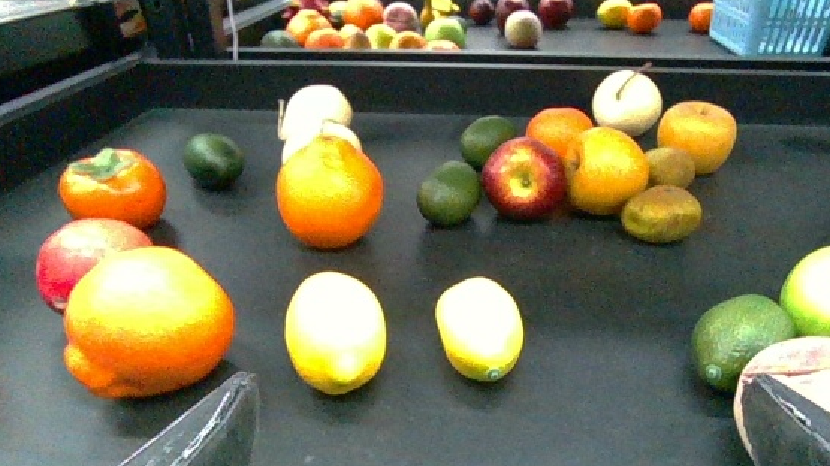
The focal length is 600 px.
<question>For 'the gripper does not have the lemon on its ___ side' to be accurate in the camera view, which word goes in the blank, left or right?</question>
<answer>right</answer>
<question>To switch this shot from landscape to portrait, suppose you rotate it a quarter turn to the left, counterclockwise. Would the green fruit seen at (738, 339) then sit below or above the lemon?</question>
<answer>above</answer>
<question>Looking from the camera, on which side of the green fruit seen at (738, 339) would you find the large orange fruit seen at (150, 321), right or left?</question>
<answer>left</answer>
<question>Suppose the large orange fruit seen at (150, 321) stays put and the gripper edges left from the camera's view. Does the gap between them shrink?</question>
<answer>yes</answer>
